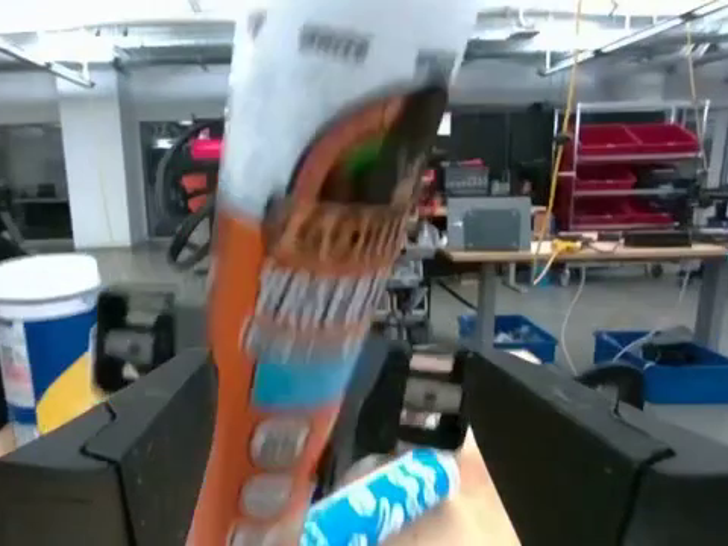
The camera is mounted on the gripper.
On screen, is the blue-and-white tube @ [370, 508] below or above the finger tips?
below

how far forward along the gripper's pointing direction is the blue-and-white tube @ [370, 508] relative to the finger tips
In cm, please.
approximately 19 cm

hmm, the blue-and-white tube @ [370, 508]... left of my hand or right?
right

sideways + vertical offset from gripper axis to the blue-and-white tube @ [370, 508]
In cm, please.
5 cm right, then 24 cm down

